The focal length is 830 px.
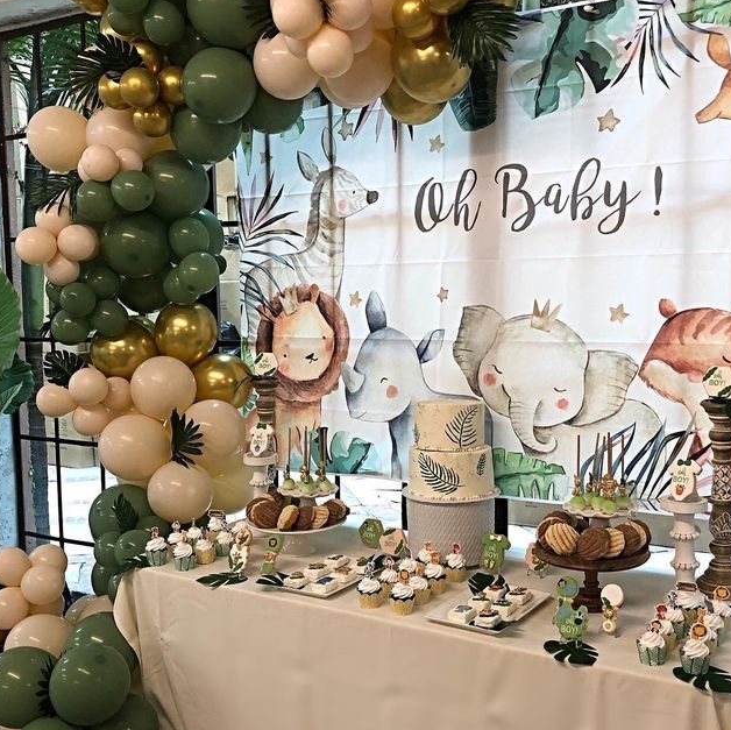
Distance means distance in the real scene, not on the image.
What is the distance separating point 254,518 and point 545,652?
2.78ft

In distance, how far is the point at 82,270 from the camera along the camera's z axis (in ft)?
7.50

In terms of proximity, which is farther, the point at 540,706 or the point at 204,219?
the point at 204,219

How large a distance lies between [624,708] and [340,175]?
5.59 ft

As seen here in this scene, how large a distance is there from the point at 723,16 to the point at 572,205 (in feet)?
1.86

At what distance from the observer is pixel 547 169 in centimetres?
223

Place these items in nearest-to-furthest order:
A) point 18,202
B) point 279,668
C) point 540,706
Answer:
point 540,706 → point 279,668 → point 18,202

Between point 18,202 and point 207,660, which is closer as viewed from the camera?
point 207,660

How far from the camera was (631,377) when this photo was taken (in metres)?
2.15

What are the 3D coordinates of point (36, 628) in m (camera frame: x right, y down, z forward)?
(-0.92, 0.74, 2.37)

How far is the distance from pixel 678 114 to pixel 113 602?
1.92 m

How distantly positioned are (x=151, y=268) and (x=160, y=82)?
485 mm

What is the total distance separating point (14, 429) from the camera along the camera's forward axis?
3.58 meters

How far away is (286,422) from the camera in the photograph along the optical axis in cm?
271

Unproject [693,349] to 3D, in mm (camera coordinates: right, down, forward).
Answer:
(821, -38, 2070)

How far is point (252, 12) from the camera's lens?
2.01 m

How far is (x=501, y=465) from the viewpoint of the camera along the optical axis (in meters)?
2.34

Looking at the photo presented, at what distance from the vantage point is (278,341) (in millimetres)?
2711

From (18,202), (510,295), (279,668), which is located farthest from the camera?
(18,202)

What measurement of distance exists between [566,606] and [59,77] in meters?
1.89

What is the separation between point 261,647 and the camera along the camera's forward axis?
190cm

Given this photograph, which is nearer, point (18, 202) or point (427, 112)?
point (427, 112)

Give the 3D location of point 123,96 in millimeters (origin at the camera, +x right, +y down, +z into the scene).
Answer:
(-611, -681, 2110)
